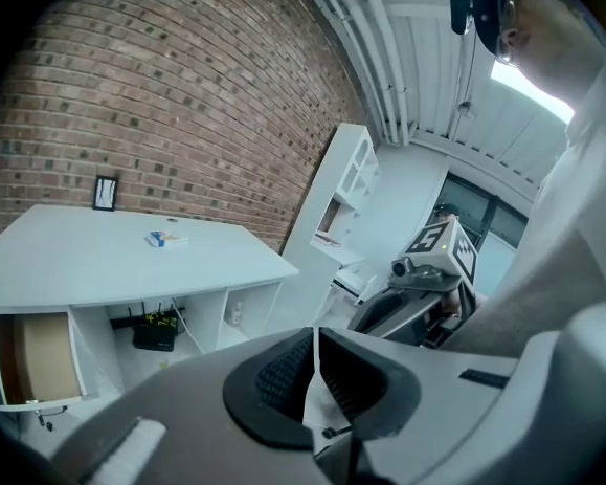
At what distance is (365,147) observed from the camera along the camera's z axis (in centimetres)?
135.0

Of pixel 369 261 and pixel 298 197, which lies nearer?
pixel 298 197

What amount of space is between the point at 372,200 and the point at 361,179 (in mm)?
733

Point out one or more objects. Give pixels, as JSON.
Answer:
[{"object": "open drawer", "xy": [39, 356]}, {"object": "desk", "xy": [82, 266]}]

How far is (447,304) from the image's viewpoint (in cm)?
13.0

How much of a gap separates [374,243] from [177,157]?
2.341 meters

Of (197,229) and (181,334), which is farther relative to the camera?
(181,334)

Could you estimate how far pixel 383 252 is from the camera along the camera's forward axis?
213.2 cm

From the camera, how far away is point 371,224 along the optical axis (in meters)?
2.238

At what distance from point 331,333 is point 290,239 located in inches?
57.01

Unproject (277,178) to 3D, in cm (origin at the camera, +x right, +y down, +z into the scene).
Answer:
(-20.2, -50.6, 120.7)

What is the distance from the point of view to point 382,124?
180.3cm

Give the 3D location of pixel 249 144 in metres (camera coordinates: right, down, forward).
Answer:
(-0.344, -0.626, 0.901)

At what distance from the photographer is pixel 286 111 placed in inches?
37.22

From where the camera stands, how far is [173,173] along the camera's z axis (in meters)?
0.664

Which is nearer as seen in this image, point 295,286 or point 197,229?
point 197,229

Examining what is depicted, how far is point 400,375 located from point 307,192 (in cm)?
159.9

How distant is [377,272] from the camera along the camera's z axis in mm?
2149
